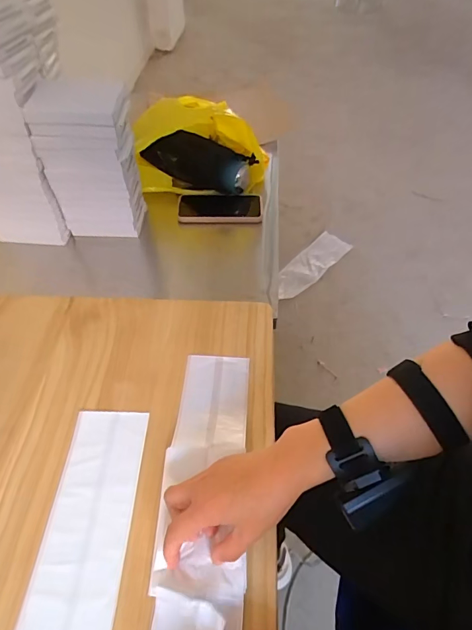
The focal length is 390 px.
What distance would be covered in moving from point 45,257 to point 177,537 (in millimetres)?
616

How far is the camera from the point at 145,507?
38.7 cm

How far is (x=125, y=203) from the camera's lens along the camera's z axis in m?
0.674

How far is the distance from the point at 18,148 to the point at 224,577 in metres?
0.657

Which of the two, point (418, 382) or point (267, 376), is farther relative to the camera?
point (267, 376)

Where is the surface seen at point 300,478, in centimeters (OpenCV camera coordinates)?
(5.2, 13.2, 30.9)

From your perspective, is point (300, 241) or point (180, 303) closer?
point (180, 303)

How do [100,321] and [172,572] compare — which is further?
[100,321]

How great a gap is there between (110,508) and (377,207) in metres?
1.609

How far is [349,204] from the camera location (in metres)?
1.680

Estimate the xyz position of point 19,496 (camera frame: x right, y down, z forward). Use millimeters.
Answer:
(-226, 190, 397)

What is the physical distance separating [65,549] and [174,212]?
0.625 m

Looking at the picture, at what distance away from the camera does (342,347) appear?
1.167 meters

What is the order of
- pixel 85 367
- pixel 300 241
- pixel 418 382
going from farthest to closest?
pixel 300 241, pixel 85 367, pixel 418 382

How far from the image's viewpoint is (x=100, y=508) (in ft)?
1.252

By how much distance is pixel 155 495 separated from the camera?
0.396 meters

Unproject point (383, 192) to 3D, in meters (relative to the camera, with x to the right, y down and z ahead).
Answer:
(0.663, -0.549, 1.752)

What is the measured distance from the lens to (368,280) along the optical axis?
4.446 ft

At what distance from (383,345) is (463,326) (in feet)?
0.859

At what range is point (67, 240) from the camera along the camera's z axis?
733 mm

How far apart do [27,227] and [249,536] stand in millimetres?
659

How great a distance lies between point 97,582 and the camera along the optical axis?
342 millimetres

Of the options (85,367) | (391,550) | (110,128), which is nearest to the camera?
(391,550)
